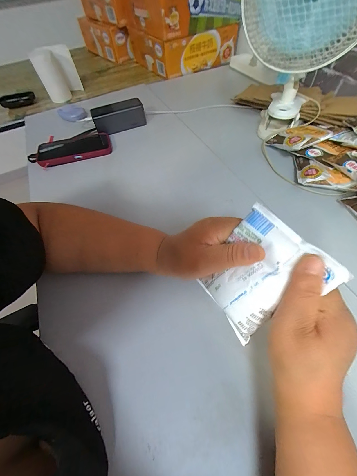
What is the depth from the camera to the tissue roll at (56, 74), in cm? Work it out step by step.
Edge pixels: (41, 47), (68, 101)
True size across the view ≈ 22.6 cm
Size in pixels = √((68 - 41)² + (101 - 47)²) = 60 px
Focal length ≈ 200 px
Distance = focal length × true size / size in pixels = 200 × 22.6 / 60 = 75.3 cm
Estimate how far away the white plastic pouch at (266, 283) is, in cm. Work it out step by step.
Edge pixels: (239, 341), (345, 267)
True size across the view ≈ 12.9 cm
Size in pixels = √((345 - 239)² + (341 - 267)²) = 129 px
Distance = focal length × true size / size in pixels = 200 × 12.9 / 129 = 20.0 cm
